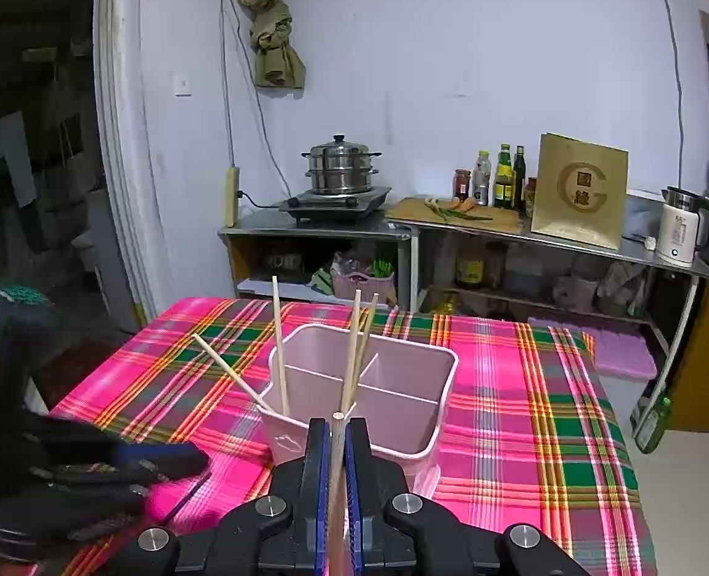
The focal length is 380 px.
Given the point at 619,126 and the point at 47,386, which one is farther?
the point at 47,386

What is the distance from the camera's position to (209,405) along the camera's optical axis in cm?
44.5

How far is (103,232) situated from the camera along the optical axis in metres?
1.639

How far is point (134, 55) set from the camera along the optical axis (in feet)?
2.990

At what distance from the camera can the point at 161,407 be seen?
440 millimetres

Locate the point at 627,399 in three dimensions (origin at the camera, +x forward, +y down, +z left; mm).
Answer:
(1091, 373, -1031)

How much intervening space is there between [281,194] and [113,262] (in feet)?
3.144

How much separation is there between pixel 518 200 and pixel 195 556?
1556mm

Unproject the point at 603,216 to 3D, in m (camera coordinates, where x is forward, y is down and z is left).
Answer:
(0.948, -0.240, -0.751)

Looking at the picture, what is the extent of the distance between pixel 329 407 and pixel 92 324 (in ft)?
8.211

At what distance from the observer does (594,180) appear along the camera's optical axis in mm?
916

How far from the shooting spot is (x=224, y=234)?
4.600 feet

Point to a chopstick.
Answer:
[336, 538]

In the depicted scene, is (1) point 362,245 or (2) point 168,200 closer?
(2) point 168,200

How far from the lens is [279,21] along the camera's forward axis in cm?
133.3

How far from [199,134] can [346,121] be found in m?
0.650

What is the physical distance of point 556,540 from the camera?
246 mm

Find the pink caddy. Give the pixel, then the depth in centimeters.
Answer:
(416, 415), 27.7 centimeters
